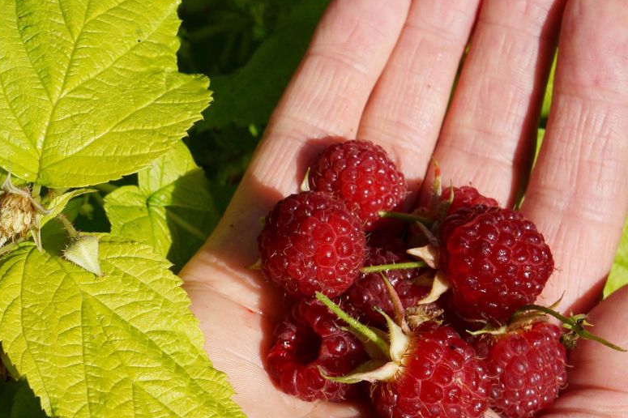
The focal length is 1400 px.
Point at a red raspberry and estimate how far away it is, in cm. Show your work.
Position in the image: (493, 261)
Endpoints: (460, 208), (521, 306)
Size in the image = sqrt((521 - 460)**2 + (306 - 208)**2) = 115 px
Physical size ~ 2.5 cm
Distance from the camera = focal length * physical size / size in the image = 1400 * 2.5 / 115 = 30.4 cm
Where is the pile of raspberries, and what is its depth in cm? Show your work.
Position in the image: (411, 297)
Endpoints: (267, 218), (562, 385)
Size in the image = sqrt((562 - 267)**2 + (385 - 218)**2) = 339 px
Physical size ~ 7.5 cm
Distance from the camera = focal length * physical size / size in the image = 1400 * 7.5 / 339 = 31.0 cm
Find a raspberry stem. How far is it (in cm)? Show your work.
Position in the image: (356, 326)
Endpoints: (315, 294), (389, 355)
Size in the image = sqrt((389 - 315)**2 + (355 - 294)**2) = 96 px
Physical size ~ 2.0 cm
Distance from the camera = focal length * physical size / size in the image = 1400 * 2.0 / 96 = 29.2 cm
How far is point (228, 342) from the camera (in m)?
0.311
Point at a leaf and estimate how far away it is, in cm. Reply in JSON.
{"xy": [136, 390], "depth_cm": 25.7}
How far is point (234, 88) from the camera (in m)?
0.336
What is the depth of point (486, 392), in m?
0.306
